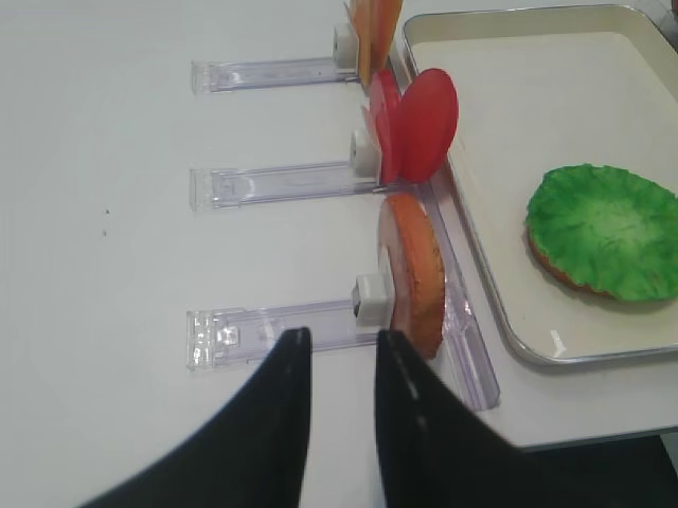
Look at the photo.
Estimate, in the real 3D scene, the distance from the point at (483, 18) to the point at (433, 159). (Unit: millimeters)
231 millimeters
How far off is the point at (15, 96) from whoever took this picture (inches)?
19.6 inches
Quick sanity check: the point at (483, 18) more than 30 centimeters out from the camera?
Yes
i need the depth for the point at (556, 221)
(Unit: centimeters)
36.3 centimeters
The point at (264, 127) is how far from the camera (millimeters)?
469 millimeters
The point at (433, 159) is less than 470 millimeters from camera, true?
Yes
